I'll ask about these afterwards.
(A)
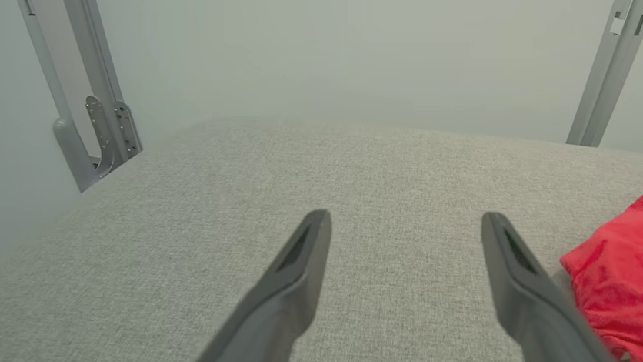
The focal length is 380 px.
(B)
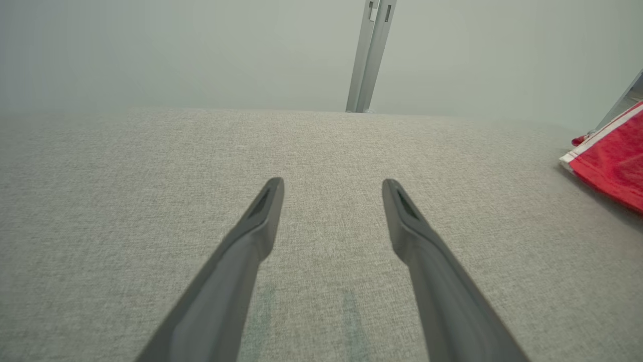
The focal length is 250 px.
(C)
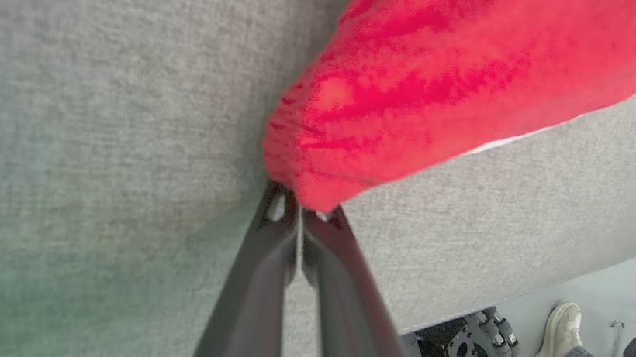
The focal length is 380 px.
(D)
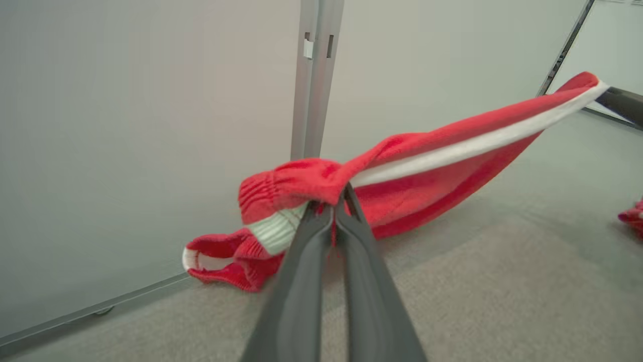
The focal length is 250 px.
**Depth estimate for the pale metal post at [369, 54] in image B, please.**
61.6 cm

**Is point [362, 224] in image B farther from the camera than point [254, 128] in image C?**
yep

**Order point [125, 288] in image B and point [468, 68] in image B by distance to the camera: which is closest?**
point [125, 288] in image B

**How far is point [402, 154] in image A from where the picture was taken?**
39.2 cm

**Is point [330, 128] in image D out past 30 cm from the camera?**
yep

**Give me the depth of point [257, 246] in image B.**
7.8 cm

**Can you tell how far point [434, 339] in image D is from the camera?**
15.2 cm

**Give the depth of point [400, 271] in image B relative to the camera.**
15.9 cm

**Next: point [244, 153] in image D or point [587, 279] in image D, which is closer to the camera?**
point [587, 279] in image D

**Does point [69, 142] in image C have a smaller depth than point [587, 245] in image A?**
yep

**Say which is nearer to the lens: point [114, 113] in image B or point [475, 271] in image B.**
point [475, 271] in image B

